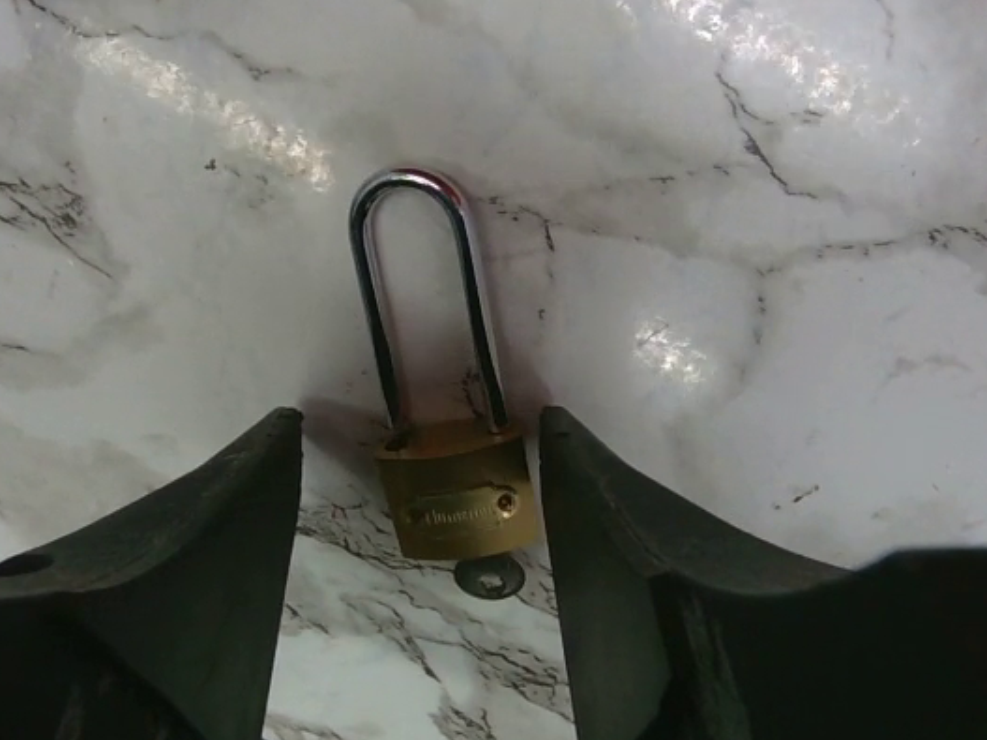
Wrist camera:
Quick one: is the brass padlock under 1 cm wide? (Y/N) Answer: N
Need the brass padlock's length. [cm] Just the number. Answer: 8.0
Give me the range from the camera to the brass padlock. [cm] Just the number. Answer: 14.5
